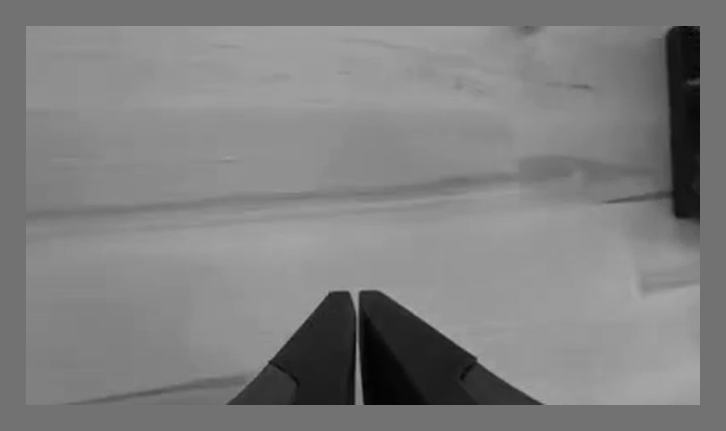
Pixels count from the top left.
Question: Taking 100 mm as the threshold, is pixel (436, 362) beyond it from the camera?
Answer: No

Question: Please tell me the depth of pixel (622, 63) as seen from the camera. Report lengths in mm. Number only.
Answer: 293

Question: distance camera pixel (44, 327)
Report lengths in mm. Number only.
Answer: 155

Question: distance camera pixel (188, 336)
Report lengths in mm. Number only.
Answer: 175

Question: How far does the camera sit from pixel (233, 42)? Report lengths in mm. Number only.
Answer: 195

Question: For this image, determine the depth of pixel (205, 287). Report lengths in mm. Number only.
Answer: 179

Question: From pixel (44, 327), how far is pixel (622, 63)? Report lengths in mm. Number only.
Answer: 283

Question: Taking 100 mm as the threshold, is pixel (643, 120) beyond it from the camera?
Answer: Yes

